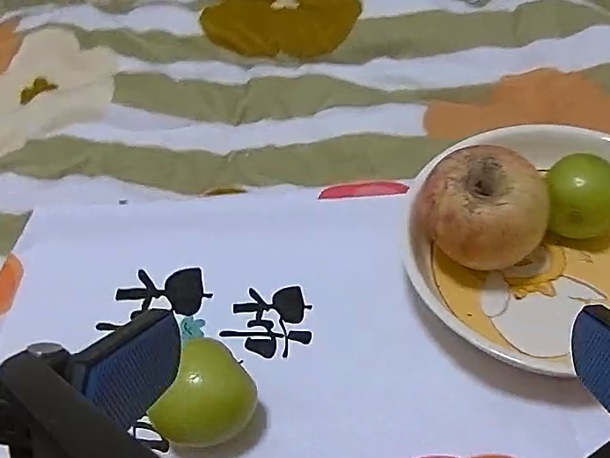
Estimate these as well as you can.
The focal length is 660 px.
Tell me how wide the large red-yellow apple at (480, 205) is. (Unit: meters) Answer in a sentence. Width-wise, the large red-yellow apple at (480, 205) comes in at 0.072 m.
Where along the depth axis is the green apple at (210, 400), counting from the camera (meters)? Answer in a sentence. The green apple at (210, 400) is at a depth of 0.289 m.
What's the z-distance of the large red-yellow apple at (480, 205) from the camera (meters)? Answer in a sentence. The large red-yellow apple at (480, 205) has a depth from the camera of 0.352 m.
